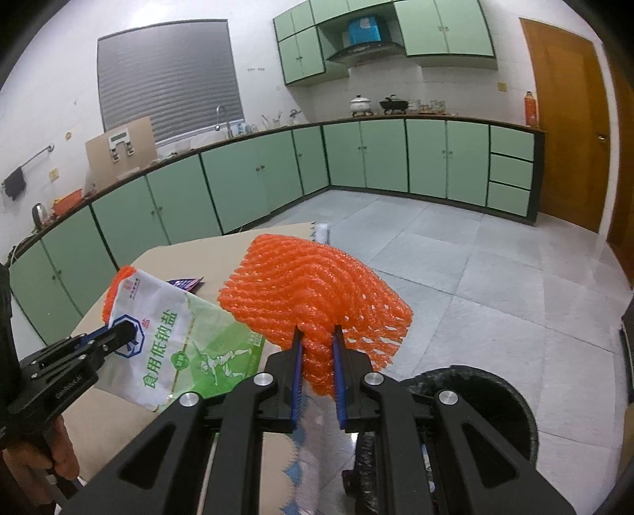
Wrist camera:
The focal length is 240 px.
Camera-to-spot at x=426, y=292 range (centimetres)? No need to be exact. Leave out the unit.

105

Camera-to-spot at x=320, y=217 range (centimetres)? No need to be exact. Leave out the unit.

201

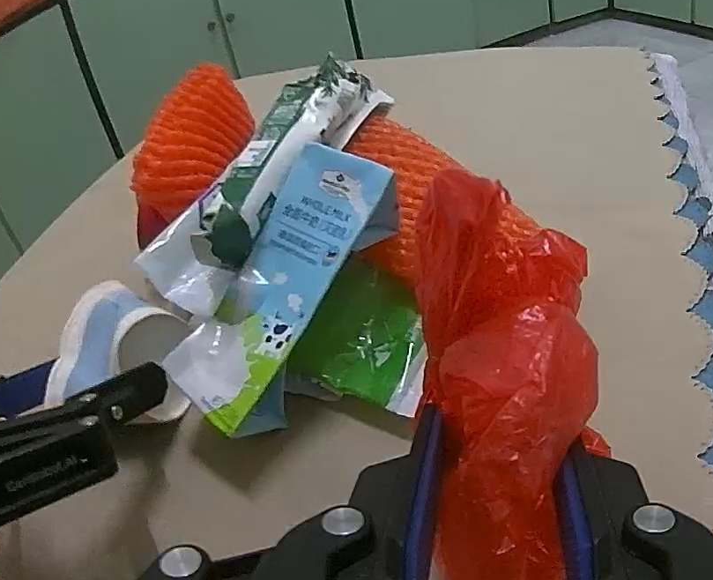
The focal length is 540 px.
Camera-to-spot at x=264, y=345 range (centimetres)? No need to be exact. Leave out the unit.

22

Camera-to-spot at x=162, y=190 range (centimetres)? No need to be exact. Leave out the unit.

31

